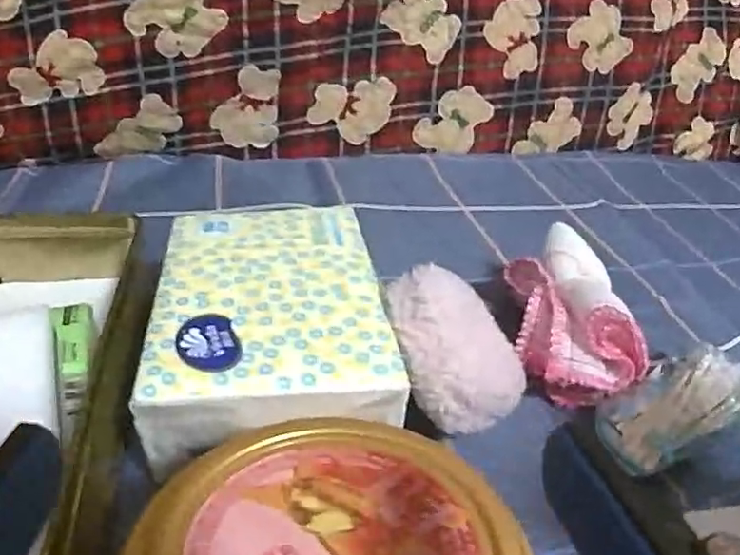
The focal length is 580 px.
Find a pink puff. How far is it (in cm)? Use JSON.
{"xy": [457, 349], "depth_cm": 20.4}
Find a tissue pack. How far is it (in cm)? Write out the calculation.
Pixel: (265, 334)
Edges: (141, 353), (381, 300)
Span in the image = √((381 - 141)² + (353 - 300)²) = 246 px
Physical span ≈ 9.1 cm
Depth = focal length × physical span / span in the image = 580 × 9.1 / 246 = 21.5 cm
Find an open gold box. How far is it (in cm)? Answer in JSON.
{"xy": [90, 468], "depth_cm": 16.6}
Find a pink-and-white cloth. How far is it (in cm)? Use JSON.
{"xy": [580, 326], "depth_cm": 23.3}
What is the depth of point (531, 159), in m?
0.51
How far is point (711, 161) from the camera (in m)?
0.55
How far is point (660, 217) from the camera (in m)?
0.42
